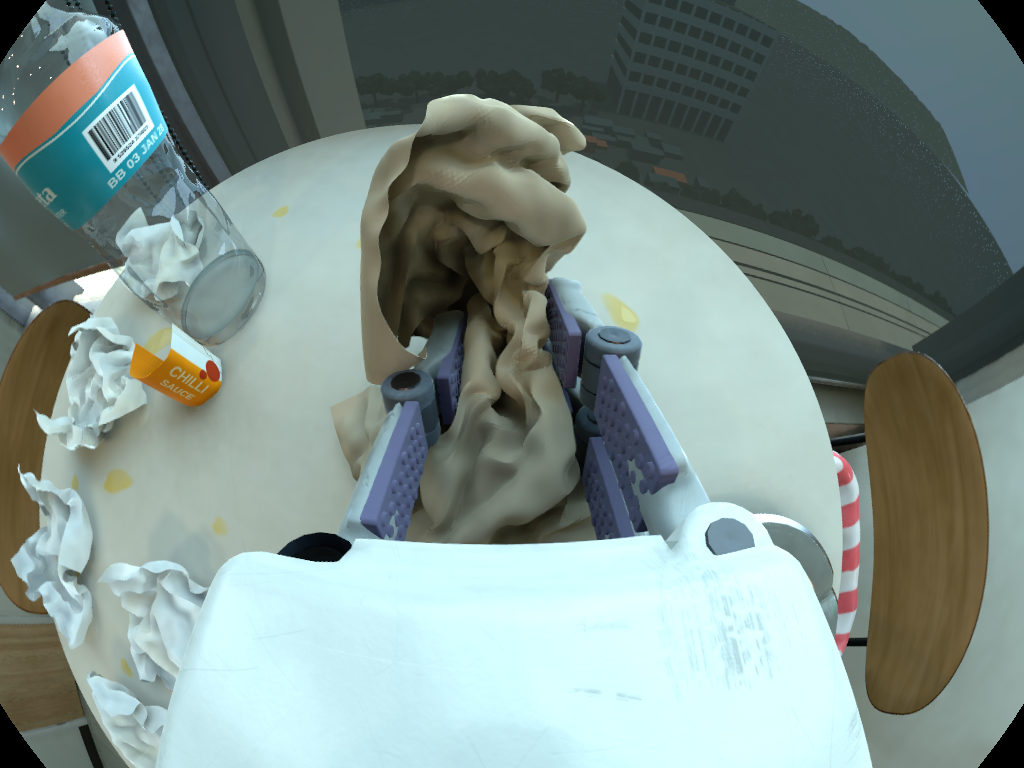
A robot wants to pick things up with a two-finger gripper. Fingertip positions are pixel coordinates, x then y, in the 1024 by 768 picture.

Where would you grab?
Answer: [[171, 450], [241, 317]]

